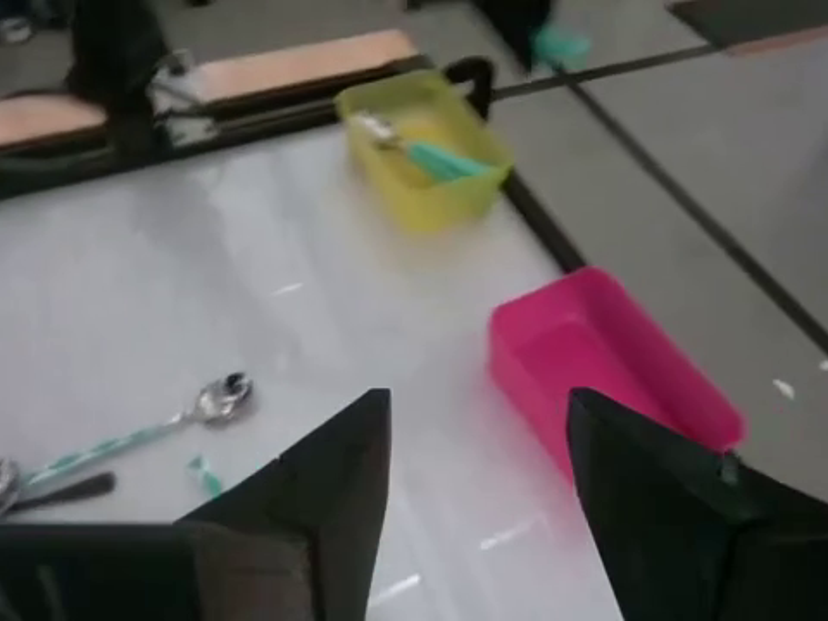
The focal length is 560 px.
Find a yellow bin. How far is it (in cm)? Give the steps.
Pixel: (414, 100)
Edge pixels: (372, 180), (475, 114)
Span in pixels = sqrt((475 - 372)^2 + (180 - 114)^2) = 122 px
Real span: about 13.9 cm
Distance = focal length * real span / span in pixels = 560 * 13.9 / 122 = 63.8 cm
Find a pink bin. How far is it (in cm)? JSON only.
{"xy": [577, 338], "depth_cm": 52.9}
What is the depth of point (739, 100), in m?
2.312
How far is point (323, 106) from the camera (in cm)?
69.4
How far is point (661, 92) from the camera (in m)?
2.317
